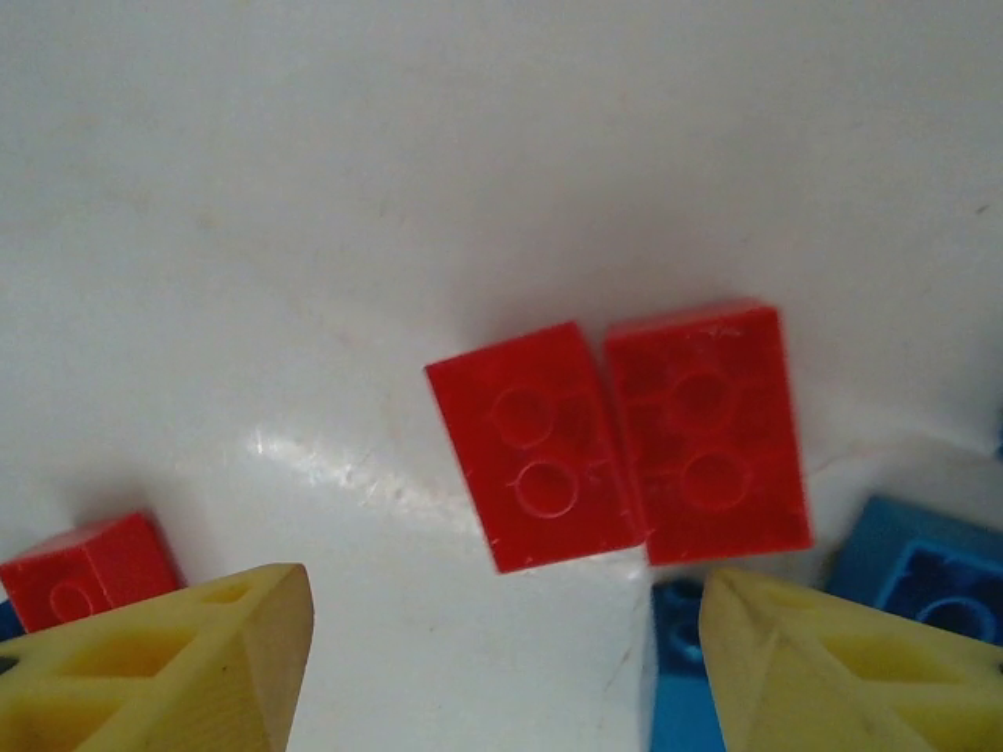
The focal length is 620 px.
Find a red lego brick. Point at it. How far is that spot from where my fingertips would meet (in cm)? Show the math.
Where the fingertips would meet: pixel (507, 596), depth ≈ 9.4 cm
Red lego brick: pixel (527, 419), depth ≈ 12.3 cm
Forward = object depth − fingertip depth = 12.3 − 9.4 = 2.9 cm
Right of the fingertips ≈ 0.4 cm
Down from the fingertips ≈ -2.5 cm
Straight-line distance = √(forward² + right² + down²) = √(2.9² + 0.4² + (-2.5)²) = 3.8 cm
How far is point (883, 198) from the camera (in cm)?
12.1
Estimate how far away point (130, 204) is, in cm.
15.3
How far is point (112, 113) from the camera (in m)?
0.148
